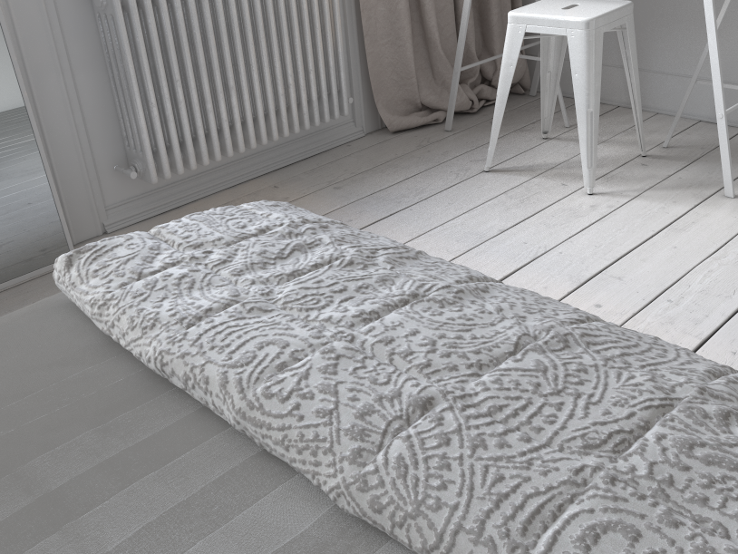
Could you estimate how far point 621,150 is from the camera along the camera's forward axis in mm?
2824

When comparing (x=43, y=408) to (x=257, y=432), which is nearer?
(x=257, y=432)

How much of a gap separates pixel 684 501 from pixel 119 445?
485mm

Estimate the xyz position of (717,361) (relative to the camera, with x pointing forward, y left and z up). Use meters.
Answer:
(1.70, -0.74, -0.18)

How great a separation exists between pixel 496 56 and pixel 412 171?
0.70m

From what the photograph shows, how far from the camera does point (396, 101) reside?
3.18 m

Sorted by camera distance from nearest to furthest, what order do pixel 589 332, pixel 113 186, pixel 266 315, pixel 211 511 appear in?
1. pixel 211 511
2. pixel 589 332
3. pixel 266 315
4. pixel 113 186

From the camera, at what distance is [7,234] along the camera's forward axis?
2.23m

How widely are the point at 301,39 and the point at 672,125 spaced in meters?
1.32

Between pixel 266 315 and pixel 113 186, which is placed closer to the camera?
pixel 266 315

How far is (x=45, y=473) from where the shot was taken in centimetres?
72

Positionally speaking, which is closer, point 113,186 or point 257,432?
point 257,432

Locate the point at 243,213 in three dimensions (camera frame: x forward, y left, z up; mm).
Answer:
(1106, 173, 87)

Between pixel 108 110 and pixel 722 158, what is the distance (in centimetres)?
186

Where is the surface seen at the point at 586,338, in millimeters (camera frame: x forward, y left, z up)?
(758, -205, -58)

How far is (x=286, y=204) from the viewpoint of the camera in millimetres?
1188

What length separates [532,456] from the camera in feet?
1.98

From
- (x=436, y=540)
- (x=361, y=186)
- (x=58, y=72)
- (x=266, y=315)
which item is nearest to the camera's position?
(x=436, y=540)

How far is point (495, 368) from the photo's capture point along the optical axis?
0.71 metres

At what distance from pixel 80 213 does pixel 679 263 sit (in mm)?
1742

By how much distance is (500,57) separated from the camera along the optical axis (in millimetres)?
3300

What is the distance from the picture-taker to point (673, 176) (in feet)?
8.49

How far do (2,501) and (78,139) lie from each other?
1.88 metres
